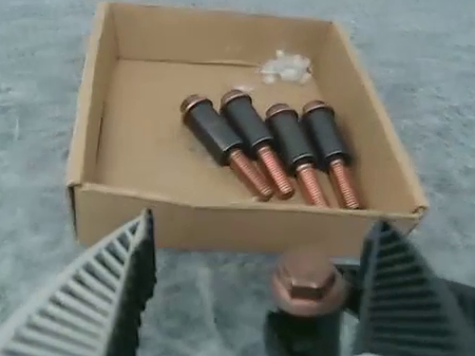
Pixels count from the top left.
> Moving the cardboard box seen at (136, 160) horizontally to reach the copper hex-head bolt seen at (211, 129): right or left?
right
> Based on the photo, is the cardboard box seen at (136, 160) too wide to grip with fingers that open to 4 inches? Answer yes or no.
Yes.
